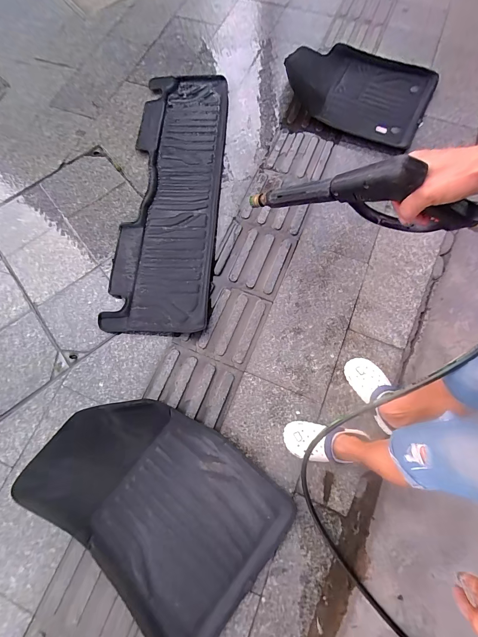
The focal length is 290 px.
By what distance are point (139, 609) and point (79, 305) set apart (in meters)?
1.010

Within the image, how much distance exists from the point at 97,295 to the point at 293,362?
0.824 meters

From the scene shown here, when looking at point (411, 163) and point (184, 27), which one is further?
point (184, 27)

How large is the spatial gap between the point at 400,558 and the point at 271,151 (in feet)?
5.269

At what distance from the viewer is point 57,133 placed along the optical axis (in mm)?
1455

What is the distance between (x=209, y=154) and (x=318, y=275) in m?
0.759

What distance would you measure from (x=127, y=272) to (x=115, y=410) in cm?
56.2

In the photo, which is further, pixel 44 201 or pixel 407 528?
pixel 44 201

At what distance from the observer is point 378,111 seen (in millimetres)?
1331

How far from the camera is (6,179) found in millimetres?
1419

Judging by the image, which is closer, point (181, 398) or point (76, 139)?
point (181, 398)

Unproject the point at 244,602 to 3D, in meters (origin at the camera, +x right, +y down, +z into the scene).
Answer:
(0.017, 0.847, 0.875)

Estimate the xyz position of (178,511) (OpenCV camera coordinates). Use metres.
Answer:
(-0.191, 0.613, 0.928)

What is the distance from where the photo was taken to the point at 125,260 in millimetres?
1236

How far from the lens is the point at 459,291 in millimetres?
1133

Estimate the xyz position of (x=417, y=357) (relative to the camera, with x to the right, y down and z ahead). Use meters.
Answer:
(0.655, 0.143, 1.072)

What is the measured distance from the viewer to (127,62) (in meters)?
1.542

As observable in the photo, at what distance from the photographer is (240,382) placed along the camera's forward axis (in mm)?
1067

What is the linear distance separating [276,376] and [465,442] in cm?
66.0

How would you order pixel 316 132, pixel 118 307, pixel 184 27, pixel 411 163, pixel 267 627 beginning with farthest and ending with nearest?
pixel 184 27, pixel 316 132, pixel 118 307, pixel 267 627, pixel 411 163

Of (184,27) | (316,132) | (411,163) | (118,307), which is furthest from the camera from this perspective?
(184,27)

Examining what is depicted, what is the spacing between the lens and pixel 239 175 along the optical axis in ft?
4.351

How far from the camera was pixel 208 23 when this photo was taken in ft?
4.816
